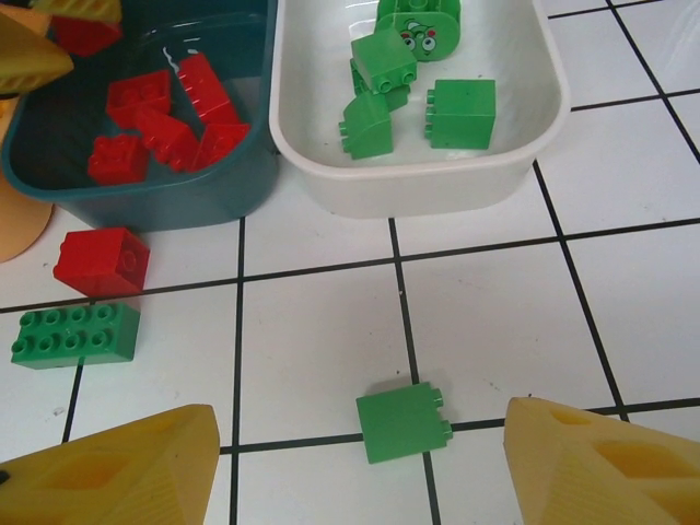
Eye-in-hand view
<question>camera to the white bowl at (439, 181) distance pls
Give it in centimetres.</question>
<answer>~22.3cm</answer>
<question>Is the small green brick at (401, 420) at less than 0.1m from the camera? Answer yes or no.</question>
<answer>No</answer>
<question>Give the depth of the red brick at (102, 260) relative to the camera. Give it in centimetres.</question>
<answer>~25.6cm</answer>
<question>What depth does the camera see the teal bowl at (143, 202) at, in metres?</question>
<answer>~0.247m</answer>
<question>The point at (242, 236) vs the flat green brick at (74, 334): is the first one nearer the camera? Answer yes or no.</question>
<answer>No</answer>
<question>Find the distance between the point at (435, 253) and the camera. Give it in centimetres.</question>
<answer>~26.6cm</answer>
